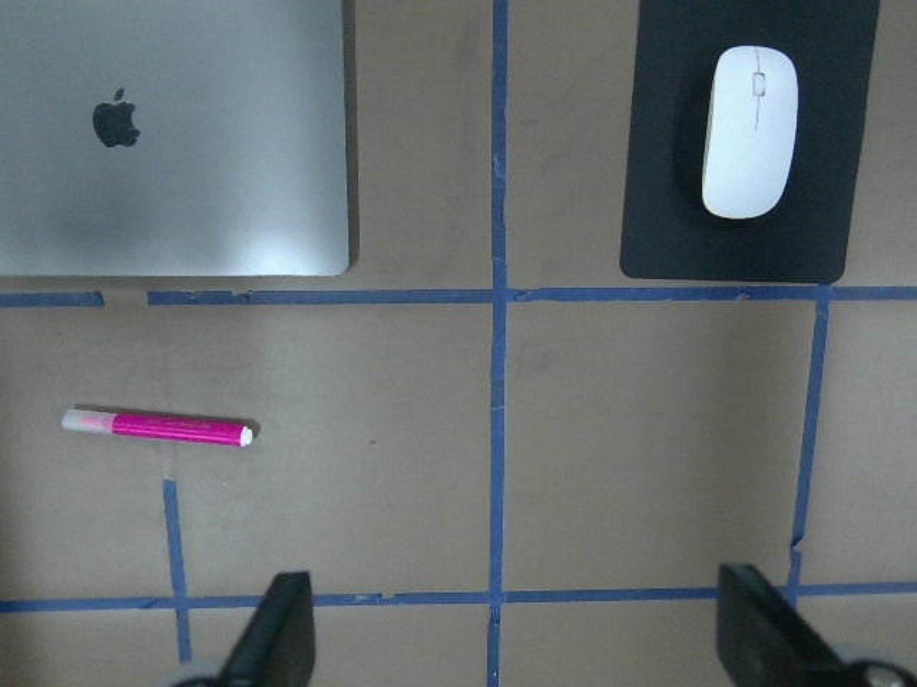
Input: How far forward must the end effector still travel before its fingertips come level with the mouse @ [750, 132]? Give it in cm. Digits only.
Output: 30.6
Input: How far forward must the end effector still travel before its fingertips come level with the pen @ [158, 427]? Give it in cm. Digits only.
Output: 32.1
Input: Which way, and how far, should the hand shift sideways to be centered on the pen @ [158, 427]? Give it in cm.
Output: left by 23.3
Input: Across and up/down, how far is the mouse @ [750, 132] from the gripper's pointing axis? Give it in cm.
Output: right by 18.0 and up by 16.6
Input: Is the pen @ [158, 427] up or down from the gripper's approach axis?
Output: down
